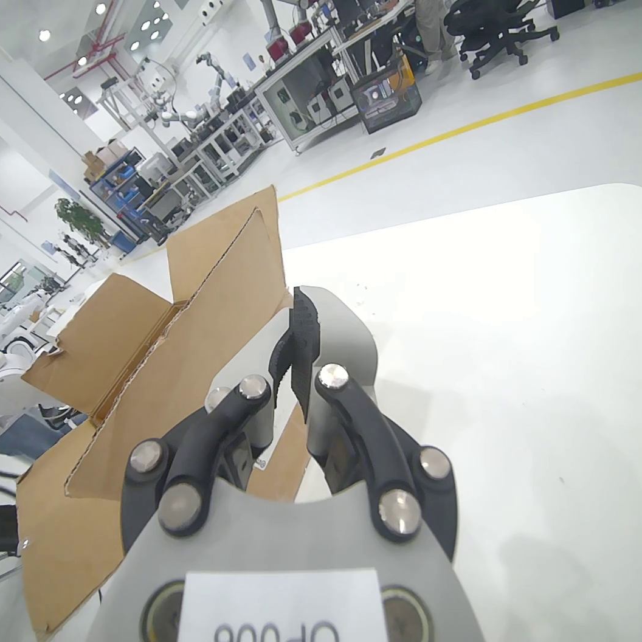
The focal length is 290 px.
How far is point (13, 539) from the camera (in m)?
1.30
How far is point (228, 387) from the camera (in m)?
0.09
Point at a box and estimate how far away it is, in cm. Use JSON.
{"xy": [144, 391], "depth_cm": 18.3}
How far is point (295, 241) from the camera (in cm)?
217.6
